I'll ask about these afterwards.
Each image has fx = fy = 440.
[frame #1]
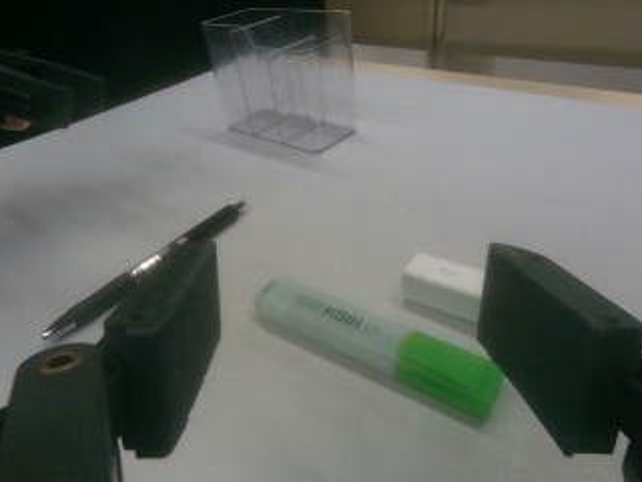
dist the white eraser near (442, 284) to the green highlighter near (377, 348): 0.05 m
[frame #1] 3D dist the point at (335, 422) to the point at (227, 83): 0.33 m
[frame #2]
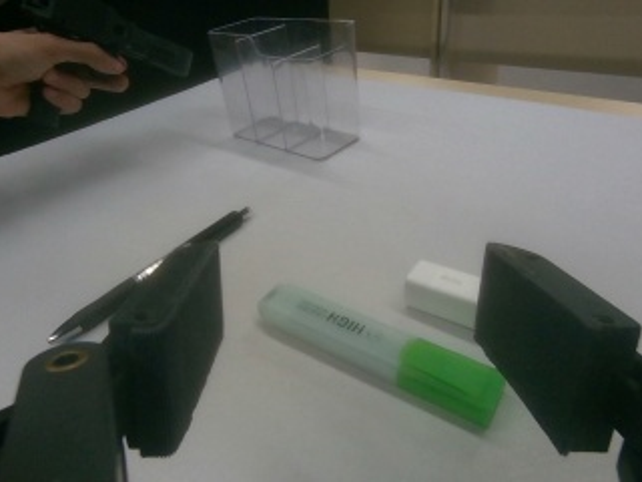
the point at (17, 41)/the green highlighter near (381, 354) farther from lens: the point at (17, 41)
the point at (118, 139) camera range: 0.47 m
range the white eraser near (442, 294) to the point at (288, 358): 0.08 m
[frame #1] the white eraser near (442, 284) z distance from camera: 0.21 m
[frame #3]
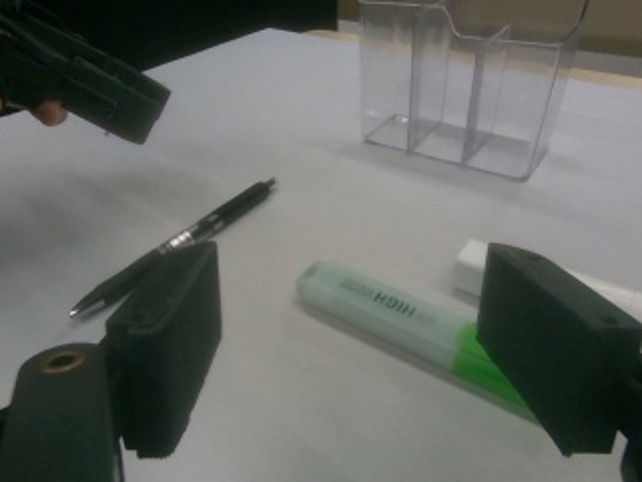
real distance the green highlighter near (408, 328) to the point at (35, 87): 0.19 m
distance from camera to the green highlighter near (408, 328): 0.19 m
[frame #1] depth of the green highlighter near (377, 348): 0.19 m
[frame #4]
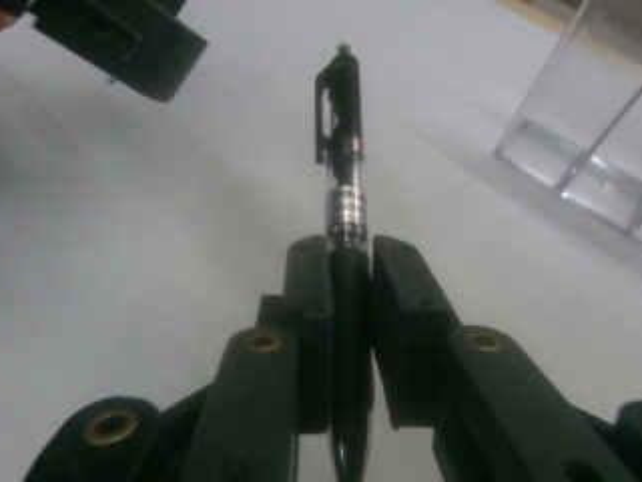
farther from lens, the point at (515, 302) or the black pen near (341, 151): the point at (515, 302)
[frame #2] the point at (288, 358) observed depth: 0.21 m
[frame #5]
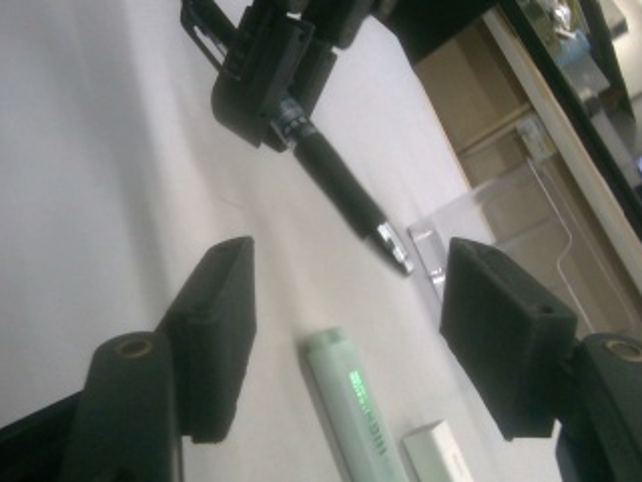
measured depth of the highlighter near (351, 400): 0.19 m
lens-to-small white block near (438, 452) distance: 0.21 m
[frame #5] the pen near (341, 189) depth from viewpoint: 0.14 m
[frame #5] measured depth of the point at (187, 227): 0.19 m
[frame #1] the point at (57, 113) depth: 0.25 m
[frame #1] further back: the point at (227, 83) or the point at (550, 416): the point at (227, 83)
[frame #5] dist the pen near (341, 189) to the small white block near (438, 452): 0.15 m
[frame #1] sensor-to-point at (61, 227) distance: 0.32 m
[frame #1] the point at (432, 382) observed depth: 0.18 m
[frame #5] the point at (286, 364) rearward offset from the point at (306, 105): 0.03 m
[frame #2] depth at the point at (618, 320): 0.07 m
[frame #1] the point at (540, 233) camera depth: 0.26 m
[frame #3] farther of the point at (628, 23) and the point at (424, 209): the point at (628, 23)
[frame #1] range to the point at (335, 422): 0.18 m
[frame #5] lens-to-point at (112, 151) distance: 0.17 m
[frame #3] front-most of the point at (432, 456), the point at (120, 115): the point at (432, 456)
